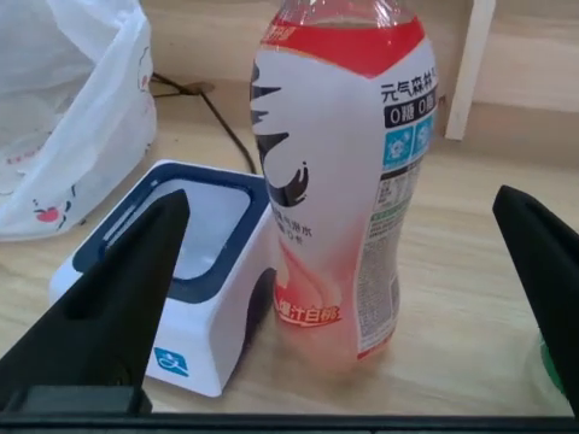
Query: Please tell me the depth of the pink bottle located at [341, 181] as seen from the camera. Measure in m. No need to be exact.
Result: 0.13 m.
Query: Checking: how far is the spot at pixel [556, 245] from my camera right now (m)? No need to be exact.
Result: Approximately 0.09 m.
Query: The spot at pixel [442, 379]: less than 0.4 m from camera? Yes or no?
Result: Yes.
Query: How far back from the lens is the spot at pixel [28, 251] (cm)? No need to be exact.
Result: Estimated at 32 cm.
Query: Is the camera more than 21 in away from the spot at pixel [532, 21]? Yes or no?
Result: No.
